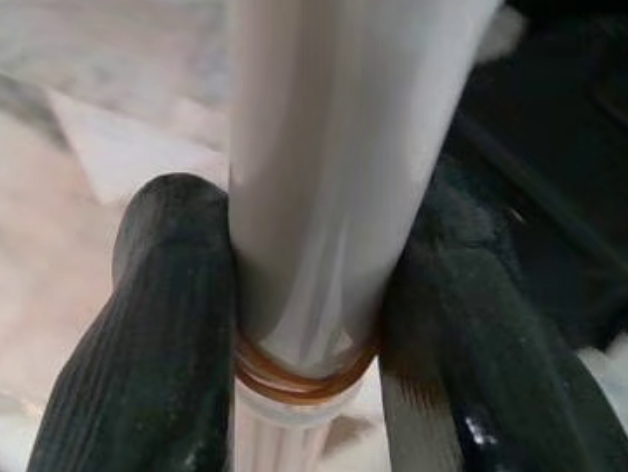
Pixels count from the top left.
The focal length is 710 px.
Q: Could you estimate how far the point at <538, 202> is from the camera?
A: Approximately 0.856 m.
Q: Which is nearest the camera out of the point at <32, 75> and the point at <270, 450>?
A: Looks like the point at <270, 450>.
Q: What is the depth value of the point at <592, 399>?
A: Approximately 0.070 m.
